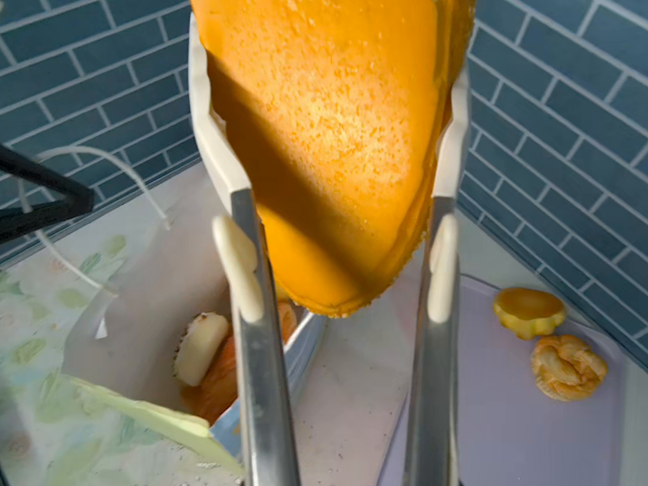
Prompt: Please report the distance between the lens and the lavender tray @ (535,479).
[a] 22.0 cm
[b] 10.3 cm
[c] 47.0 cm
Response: [c] 47.0 cm

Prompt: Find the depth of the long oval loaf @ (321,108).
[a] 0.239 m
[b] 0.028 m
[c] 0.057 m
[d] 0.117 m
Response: [d] 0.117 m

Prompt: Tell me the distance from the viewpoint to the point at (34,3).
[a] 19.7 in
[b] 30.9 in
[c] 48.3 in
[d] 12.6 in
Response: [a] 19.7 in

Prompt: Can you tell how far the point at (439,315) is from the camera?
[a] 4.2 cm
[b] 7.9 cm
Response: [b] 7.9 cm

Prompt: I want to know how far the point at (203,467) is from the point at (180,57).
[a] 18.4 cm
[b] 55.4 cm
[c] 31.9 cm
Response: [b] 55.4 cm

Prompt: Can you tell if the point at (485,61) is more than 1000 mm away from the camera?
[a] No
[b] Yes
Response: [a] No

